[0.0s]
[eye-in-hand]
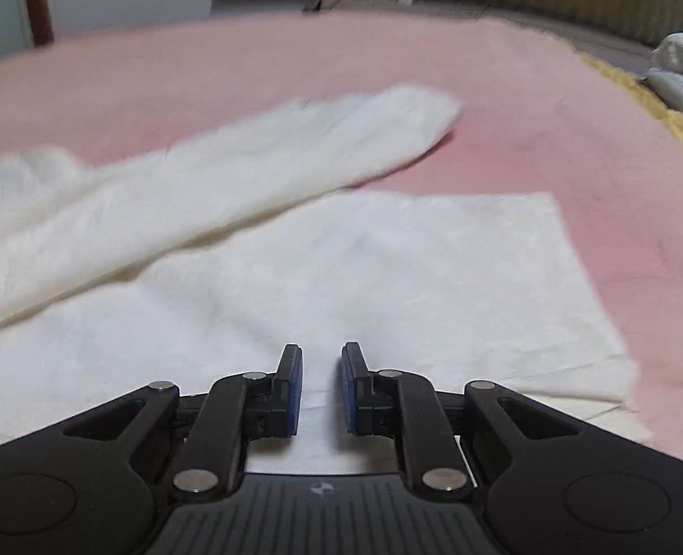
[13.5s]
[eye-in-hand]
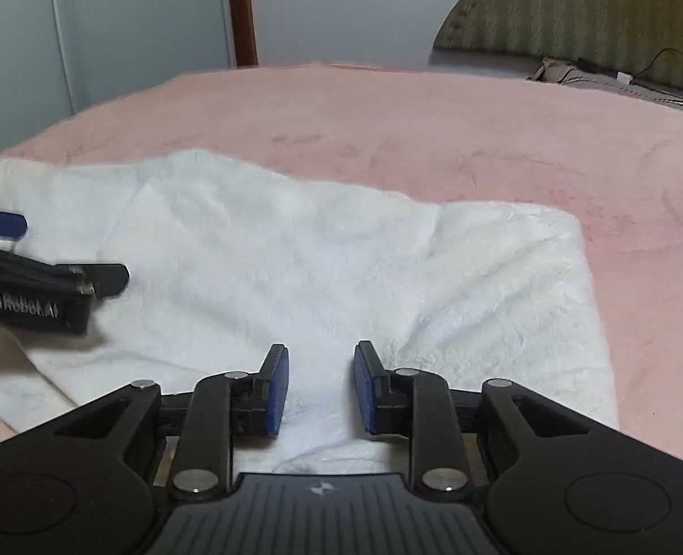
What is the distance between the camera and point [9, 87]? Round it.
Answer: 27 inches or so.
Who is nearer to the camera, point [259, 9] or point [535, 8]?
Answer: Point [535, 8].
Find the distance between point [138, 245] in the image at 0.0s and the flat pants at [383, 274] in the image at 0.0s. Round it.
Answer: 4 inches or so.
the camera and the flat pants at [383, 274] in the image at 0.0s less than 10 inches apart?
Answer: yes
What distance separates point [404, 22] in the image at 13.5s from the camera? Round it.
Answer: About 49 inches from the camera.
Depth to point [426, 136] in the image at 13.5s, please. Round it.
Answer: 15 inches from the camera.
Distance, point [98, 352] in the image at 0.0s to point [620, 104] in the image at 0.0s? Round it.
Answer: My estimate is 20 inches.
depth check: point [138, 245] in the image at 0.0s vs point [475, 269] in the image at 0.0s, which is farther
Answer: Point [475, 269] in the image at 0.0s is farther.
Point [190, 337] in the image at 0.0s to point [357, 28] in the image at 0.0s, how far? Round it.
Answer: I'd say 21 inches.
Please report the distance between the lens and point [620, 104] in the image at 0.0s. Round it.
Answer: Estimated at 14 inches.
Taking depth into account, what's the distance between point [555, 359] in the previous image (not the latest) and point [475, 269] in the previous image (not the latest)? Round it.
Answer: About 2 inches.
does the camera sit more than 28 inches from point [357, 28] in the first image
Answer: no
